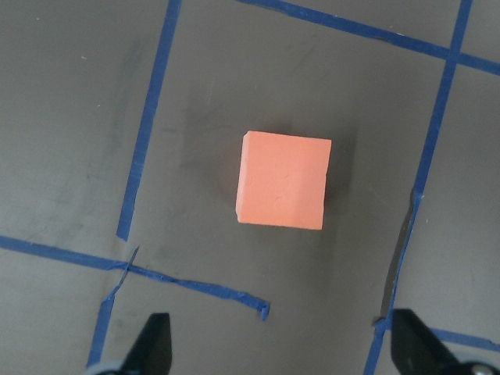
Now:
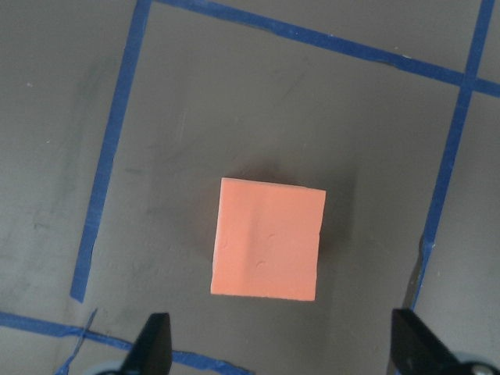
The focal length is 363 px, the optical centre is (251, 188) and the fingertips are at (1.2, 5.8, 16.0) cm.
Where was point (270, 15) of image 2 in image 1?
out of view
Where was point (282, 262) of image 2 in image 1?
[296, 197]
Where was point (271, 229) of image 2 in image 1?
[287, 171]
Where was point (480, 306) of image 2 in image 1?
[462, 250]
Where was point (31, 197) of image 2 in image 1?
[85, 152]
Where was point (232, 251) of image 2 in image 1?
[256, 188]
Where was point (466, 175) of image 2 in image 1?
[451, 136]
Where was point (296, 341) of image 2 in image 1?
[305, 276]
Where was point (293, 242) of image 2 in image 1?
[304, 181]
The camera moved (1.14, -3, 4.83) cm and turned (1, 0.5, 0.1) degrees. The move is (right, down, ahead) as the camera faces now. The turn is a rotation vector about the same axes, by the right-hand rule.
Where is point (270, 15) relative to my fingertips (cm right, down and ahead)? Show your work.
Match in image 1: out of view, so can't triangulate
Depth ~ 24.7 cm
Right of the camera = (x - centre x) * depth / focal length = (270 - 251) * 24.7 / 363 = 1.3 cm
Down from the camera = (y - centre y) * depth / focal length = (15 - 188) * 24.7 / 363 = -11.8 cm
From the fingertips = (right, down, depth) - fingertips = (1.3, -11.8, 24.7) - (1.2, 5.8, 16.0) = (0.1, -17.6, 8.7) cm
Between the fingers? no
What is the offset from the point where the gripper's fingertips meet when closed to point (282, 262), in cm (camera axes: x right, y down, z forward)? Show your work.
Match in image 1: (296, 197)
Lens distortion: small
Without the rotation = (296, 197) rotated by (-1, -0.5, -0.1) degrees = (293, 203)
Disparity in y = 203 - 262 = -59 px
Pixels from centre = 203 - 188 = 15 px
Depth = (focal length * move down - pixels from centre * move ahead) / disparity = (363 * (-3) - 15 * 4.83) / (-59) = (-1089 - 72.45) / (-59) = -1161.45 / (-59) = 19.7 cm
Right of the camera = (x - centre x) * depth / focal length = (282 - 251) * 19.7 / 363 = 1.7 cm
Down from the camera = (y - centre y) * depth / focal length = (262 - 188) * 19.7 / 363 = 4.0 cm
From the fingertips = (right, down, depth) - fingertips = (1.7, 4.0, 19.7) - (1.2, 5.8, 16.0) = (0.5, -1.8, 3.7) cm
Between the fingers? no
